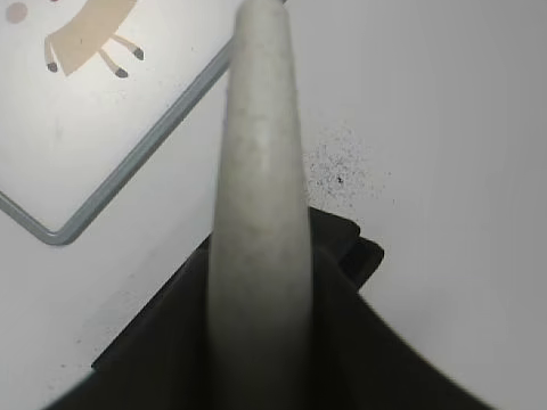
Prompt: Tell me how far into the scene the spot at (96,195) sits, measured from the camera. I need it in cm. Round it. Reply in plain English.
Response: From the lens, the spot at (96,195) is about 34 cm away.

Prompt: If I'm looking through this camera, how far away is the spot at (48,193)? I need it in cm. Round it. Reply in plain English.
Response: The camera sees the spot at (48,193) at a depth of 33 cm.

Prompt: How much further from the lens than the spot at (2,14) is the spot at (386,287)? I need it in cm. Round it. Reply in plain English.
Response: The range offset of the spot at (386,287) beyond the spot at (2,14) is 5 cm.

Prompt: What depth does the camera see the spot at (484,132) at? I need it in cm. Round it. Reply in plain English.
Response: The range from the camera to the spot at (484,132) is 38 cm.

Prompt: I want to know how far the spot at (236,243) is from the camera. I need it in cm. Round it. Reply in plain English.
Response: The distance from the camera to the spot at (236,243) is 10 cm.

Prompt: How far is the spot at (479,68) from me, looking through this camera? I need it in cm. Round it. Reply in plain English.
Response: The distance between the lens and the spot at (479,68) is 37 cm.

